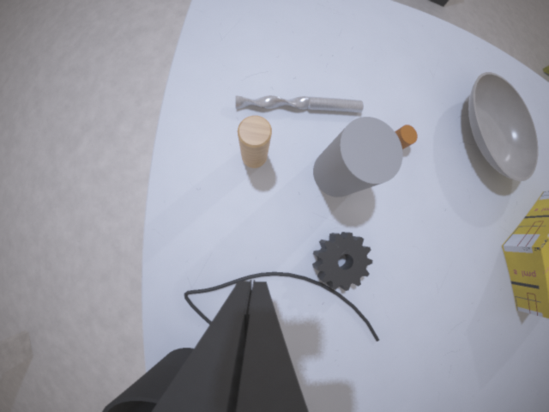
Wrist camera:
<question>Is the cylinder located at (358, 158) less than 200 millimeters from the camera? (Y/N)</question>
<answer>Y</answer>
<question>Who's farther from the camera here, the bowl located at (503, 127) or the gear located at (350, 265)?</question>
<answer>the bowl</answer>
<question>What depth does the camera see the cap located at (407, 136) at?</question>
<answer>217 millimeters</answer>
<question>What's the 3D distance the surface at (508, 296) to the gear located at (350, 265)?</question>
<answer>251 millimeters</answer>
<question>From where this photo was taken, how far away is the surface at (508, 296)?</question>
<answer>240 millimeters</answer>
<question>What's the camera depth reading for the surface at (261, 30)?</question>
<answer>238 millimeters</answer>
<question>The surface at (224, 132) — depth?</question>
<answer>227 millimeters</answer>
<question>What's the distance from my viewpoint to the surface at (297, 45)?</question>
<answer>240 millimeters</answer>
